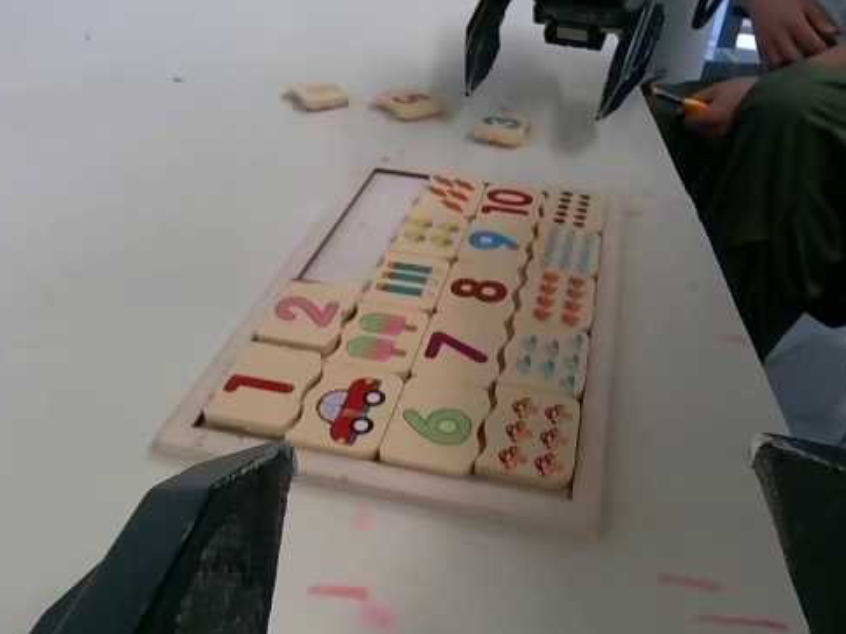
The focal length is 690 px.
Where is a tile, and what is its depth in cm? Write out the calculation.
Pixel: (431, 435)
Edges: (393, 418), (479, 434)
Size in pixels = sqrt((479 - 393)^2 + (434 - 418)^2) = 87 px
Physical size: about 2.6 cm
Distance = focal length * physical size / size in pixels = 690 * 2.6 / 87 = 20.6 cm
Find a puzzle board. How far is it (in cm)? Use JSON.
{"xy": [428, 351], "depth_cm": 23.4}
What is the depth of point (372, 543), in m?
0.181
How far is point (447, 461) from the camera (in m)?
0.197
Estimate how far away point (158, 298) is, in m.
0.256
